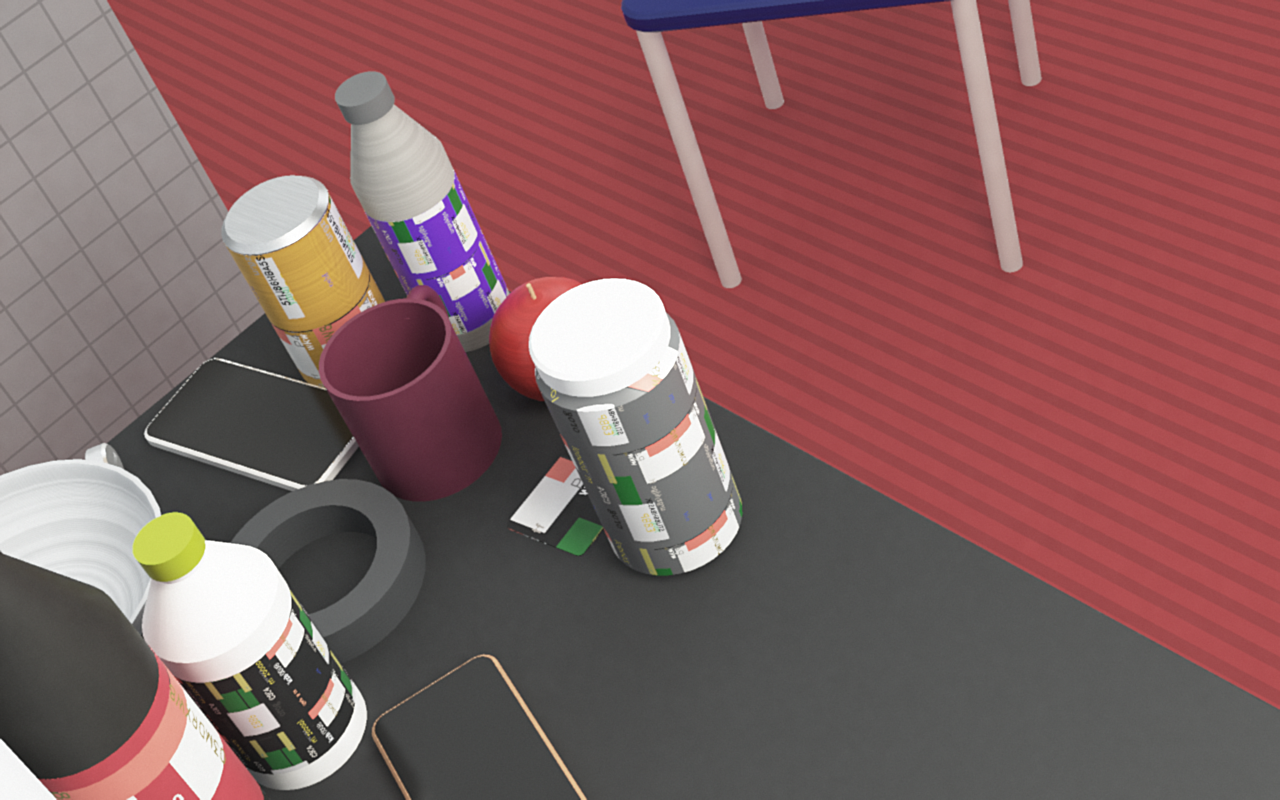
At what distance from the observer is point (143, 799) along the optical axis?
79.7cm

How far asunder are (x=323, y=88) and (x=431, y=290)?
2171mm

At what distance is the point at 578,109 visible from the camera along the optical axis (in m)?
2.896

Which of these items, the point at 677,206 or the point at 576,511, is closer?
the point at 576,511

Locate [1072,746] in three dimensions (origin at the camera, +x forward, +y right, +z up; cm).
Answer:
(82.3, 19.3, -15.4)

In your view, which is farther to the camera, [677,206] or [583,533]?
[677,206]

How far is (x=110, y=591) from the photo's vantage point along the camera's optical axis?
1.054 m

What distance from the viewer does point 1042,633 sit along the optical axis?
2.846ft

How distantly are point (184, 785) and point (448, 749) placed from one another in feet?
0.470

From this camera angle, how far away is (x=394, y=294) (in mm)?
1174

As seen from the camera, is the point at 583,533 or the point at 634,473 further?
the point at 583,533

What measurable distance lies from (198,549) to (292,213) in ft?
0.901

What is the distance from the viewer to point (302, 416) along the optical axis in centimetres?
110.6

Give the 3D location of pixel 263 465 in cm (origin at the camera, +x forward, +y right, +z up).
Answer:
(108.6, -22.1, -3.8)

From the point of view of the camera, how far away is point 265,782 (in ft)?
3.045

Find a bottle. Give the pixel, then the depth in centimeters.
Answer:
(247,654), 85.6 centimeters

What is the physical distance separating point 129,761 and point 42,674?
6.3 centimetres

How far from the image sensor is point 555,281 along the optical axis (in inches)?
40.96
